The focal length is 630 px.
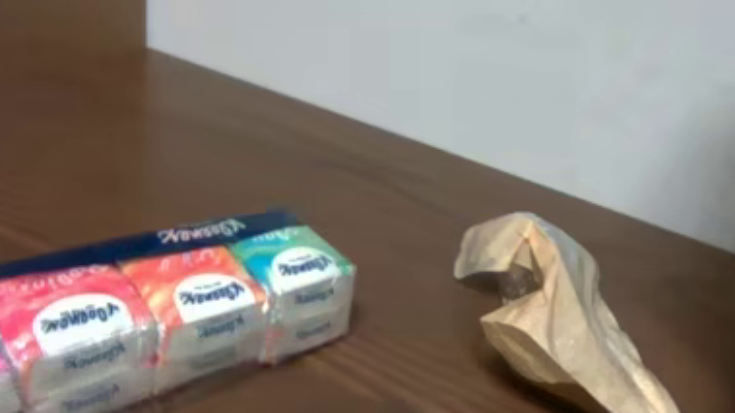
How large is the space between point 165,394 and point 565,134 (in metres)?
0.428

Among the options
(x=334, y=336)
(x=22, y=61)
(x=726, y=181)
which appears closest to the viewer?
(x=334, y=336)

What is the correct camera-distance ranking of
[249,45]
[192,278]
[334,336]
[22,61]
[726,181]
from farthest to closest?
[249,45], [22,61], [726,181], [334,336], [192,278]

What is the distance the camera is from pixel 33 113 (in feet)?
1.879

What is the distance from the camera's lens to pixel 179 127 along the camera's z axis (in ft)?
1.961

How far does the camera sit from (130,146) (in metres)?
0.548

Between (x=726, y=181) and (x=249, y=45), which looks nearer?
(x=726, y=181)

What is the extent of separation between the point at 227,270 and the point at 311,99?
0.402 metres

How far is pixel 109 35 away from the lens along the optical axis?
0.711 metres

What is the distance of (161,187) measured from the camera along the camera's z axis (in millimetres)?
499

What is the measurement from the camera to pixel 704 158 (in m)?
0.541

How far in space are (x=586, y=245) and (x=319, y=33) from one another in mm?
344

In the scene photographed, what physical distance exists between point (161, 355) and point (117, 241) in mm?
67

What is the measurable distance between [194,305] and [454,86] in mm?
397

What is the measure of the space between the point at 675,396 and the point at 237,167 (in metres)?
0.381

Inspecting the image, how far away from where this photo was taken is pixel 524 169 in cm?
62.2

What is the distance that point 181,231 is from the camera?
344 mm

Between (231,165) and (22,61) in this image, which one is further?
(22,61)

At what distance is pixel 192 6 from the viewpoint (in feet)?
2.357

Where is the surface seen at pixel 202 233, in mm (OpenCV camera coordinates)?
(-85, 15, 345)

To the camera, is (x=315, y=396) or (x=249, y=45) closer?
(x=315, y=396)

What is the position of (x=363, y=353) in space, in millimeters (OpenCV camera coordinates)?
(-2, 86, 367)

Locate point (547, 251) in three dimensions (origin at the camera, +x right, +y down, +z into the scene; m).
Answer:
(0.112, 0.028, 0.381)
